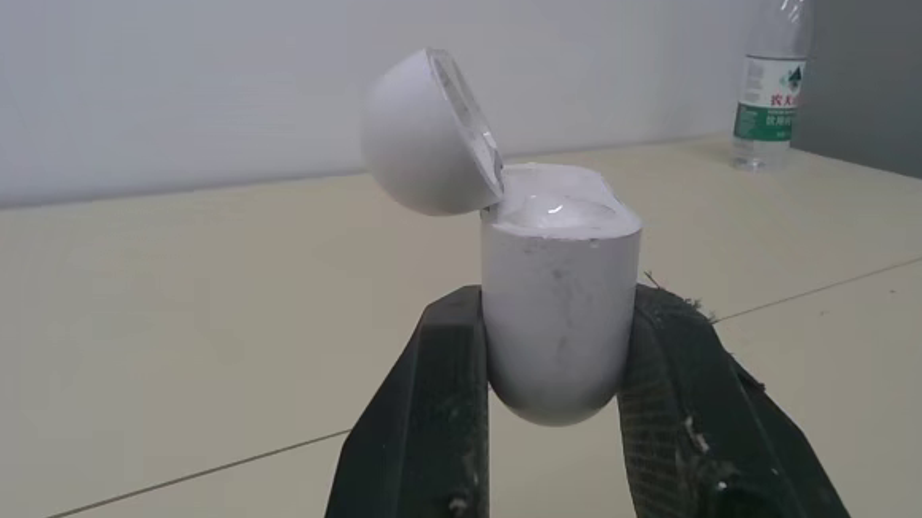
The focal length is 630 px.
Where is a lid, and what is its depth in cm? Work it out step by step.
Pixel: (430, 150)
Opposite edges: (389, 72), (461, 211)
Span in pixels = sqrt((461 - 389)^2 + (211 - 72)^2) = 157 px
Real span ≈ 2.0 cm
Depth = focal length * real span / span in pixels = 630 * 2.0 / 157 = 8.0 cm
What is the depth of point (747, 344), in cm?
34.9
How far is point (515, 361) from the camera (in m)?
0.081
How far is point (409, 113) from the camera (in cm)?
7.5
